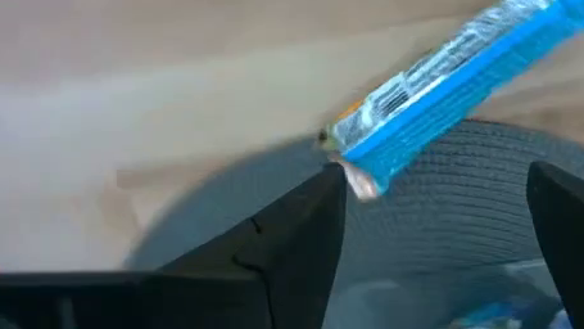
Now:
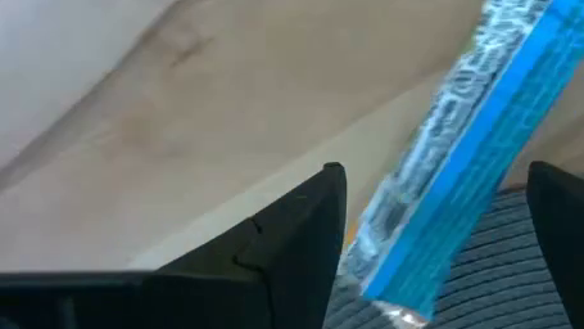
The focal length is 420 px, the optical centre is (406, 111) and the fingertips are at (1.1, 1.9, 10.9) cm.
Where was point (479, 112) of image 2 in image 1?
[488, 49]
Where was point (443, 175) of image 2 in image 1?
[446, 82]
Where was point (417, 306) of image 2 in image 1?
[380, 177]
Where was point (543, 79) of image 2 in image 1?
[540, 41]
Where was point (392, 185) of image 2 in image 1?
[402, 80]
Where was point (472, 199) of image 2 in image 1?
[458, 106]
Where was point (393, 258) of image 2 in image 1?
[381, 133]
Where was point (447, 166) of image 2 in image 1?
[451, 77]
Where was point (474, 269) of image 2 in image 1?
[439, 158]
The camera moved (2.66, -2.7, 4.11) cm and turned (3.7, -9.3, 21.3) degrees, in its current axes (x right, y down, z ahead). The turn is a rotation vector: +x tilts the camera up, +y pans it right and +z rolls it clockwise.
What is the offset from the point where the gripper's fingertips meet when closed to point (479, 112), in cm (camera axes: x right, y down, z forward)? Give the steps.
Same point in image 1: (488, 49)
Lens distortion: small
Without the rotation = (488, 49) rotated by (-3.7, 9.3, -21.3) degrees = (534, 35)
Disparity in y = 35 − 112 = -77 px
Pixels from centre = 35 − 111 = -76 px
Depth = (focal length × move down − pixels from centre × move ahead) / disparity = (420 × (-2.7) − (-76) × 4.11) / (-77) = (-1134 − (-312.36)) / (-77) = -821.64 / (-77) = 10.7 cm
Right of the camera = (x − centre x) × depth / focal length = (479 − 406) × 10.7 / 420 = 1.9 cm
Down from the camera = (y − centre y) × depth / focal length = (112 − 111) × 10.7 / 420 = 0.0 cm
Offset = (right, down, depth) − fingertips = (1.9, 0.0, 10.7) − (1.1, 1.9, 10.9) = (0.8, -1.9, -0.2) cm
Between the fingers? no
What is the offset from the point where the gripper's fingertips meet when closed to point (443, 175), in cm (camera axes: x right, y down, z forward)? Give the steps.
Same point in image 1: (446, 82)
Lens distortion: small
Without the rotation = (446, 82) rotated by (-3.7, 9.3, -21.3) degrees = (506, 83)
Disparity in y = 83 − 175 = -92 px
Pixels from centre = 83 − 111 = -28 px
Depth = (focal length × move down − pixels from centre × move ahead) / disparity = (420 × (-2.7) − (-28) × 4.11) / (-92) = (-1134 − (-115.08)) / (-92) = -1018.92 / (-92) = 11.1 cm
Right of the camera = (x − centre x) × depth / focal length = (443 − 406) × 11.1 / 420 = 1.0 cm
Down from the camera = (y − centre y) × depth / focal length = (175 − 111) × 11.1 / 420 = 1.7 cm
Offset = (right, down, depth) − fingertips = (1.0, 1.7, 11.1) − (1.1, 1.9, 10.9) = (-0.1, -0.2, 0.2) cm
Between the fingers? yes
